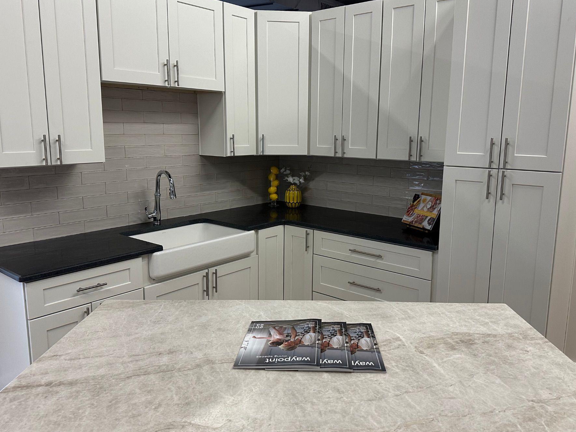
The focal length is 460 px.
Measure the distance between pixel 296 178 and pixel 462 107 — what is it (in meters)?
1.77

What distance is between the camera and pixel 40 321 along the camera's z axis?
89.8 inches

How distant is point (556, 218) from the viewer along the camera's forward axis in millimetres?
2420

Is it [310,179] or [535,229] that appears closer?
[535,229]

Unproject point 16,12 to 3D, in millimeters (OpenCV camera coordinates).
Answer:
(-1347, -1009, 2286)

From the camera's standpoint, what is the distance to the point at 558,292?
101 inches

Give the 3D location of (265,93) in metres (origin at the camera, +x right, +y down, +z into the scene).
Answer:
(-0.18, -0.96, 3.56)

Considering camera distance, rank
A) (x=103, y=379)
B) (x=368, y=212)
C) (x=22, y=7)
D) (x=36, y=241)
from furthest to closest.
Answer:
(x=368, y=212)
(x=36, y=241)
(x=22, y=7)
(x=103, y=379)

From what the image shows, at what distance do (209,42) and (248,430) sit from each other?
2759 millimetres

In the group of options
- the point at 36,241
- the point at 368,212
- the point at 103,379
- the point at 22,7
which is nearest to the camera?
the point at 103,379

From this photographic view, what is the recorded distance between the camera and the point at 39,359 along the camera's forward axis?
137cm

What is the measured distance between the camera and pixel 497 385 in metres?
1.20

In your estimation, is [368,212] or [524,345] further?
[368,212]

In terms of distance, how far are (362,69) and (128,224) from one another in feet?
6.62

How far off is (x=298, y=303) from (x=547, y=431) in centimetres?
94

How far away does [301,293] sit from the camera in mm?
3631

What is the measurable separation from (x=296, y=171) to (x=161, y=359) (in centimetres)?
306

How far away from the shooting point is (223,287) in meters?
3.18

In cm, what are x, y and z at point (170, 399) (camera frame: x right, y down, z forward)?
(-29, 45, 115)

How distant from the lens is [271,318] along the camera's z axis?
1.62 m

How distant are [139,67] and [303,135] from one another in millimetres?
1360

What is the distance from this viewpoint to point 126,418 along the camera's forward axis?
1.08 m

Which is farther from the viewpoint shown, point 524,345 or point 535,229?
point 535,229
